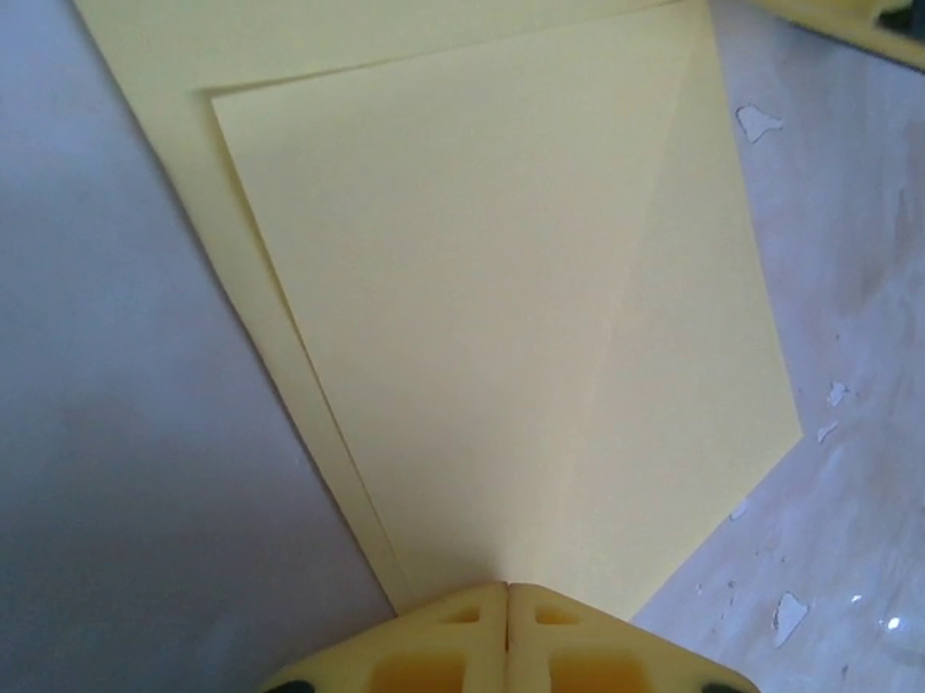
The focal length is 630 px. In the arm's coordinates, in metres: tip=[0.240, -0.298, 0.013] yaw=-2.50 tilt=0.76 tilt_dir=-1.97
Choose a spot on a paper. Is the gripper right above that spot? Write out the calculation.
Paper: at (512, 320)
Going straight down, the gripper lands at: (495, 611)
Offset right in the image ≈ 0.002 m
Offset up in the image ≈ 0.044 m
Image right, in the arm's axes = (cos(yaw), sin(yaw)) = (cos(-2.50), sin(-2.50)) = (-0.801, -0.598)
Image up, in the arm's axes = (-sin(yaw), cos(yaw)) = (0.598, -0.801)
Move = offset right * image right + offset up * image up = 0.002 * (-0.801, -0.598) + 0.044 * (0.598, -0.801) = (0.025, -0.036) m
Goal = tip + move = (0.240, -0.298) + (0.025, -0.036) = (0.265, -0.334) m
Length of the move = sqrt(0.025^2 + (-0.036)^2) = 0.044 m
Lined up (within 0.02 m)? 0.044 >= 0.02, so no
